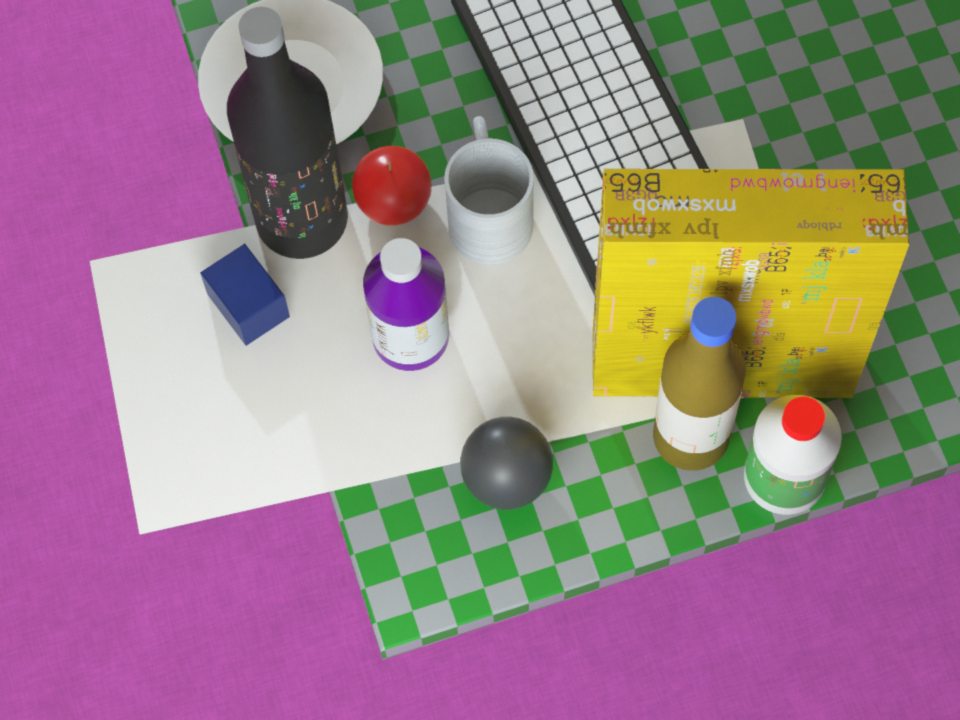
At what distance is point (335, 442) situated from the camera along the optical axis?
1.740 meters

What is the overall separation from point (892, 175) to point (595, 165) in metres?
0.361

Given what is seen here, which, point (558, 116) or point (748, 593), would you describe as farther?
point (748, 593)

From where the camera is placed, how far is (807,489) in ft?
5.451

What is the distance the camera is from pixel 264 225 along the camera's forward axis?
176.3 cm

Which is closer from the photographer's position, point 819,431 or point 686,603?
point 819,431

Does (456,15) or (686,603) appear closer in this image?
(456,15)

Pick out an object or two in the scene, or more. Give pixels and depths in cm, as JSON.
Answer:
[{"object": "mug", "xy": [489, 191], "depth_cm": 181.6}]

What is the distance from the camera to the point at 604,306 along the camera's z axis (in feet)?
5.206

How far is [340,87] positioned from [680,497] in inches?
17.78

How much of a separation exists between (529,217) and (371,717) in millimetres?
1002

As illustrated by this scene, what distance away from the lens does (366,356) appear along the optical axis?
5.799 feet

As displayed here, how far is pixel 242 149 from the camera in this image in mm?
1650

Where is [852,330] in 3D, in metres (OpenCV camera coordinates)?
(0.271, -0.021, 1.621)

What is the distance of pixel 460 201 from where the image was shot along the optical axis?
181.1cm

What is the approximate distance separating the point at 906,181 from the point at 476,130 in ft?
1.174

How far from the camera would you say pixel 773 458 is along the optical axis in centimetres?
162.9

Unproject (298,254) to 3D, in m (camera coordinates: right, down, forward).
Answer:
(-0.146, -0.085, 1.793)
